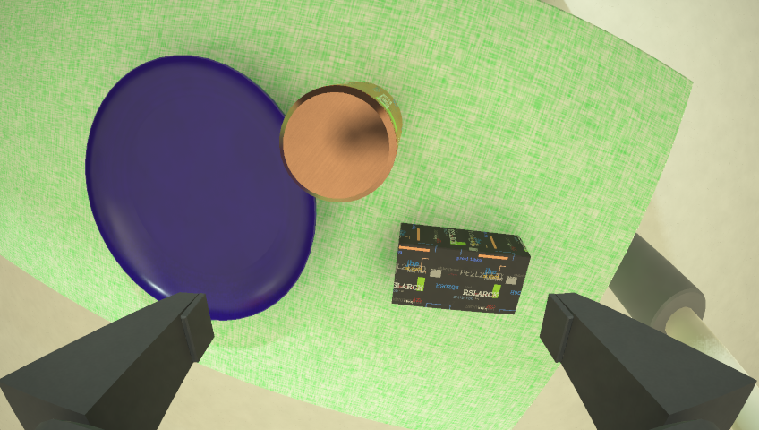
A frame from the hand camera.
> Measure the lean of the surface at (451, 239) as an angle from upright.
around 0°
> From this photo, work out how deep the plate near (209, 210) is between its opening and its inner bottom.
around 1.3 inches
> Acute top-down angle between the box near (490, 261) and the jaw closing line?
around 5°
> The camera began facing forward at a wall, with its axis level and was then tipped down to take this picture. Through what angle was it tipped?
around 68°
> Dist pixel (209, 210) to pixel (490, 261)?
around 10.9 inches
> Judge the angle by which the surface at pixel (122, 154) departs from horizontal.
around 23°
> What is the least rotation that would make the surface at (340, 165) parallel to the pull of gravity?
around 90°
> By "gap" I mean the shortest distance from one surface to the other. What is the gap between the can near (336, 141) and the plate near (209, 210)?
around 0.3 inches
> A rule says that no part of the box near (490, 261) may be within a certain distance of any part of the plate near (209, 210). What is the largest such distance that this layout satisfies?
around 2.9 inches
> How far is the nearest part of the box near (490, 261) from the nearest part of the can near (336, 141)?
around 2.4 inches
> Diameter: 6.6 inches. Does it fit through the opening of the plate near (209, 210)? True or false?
true
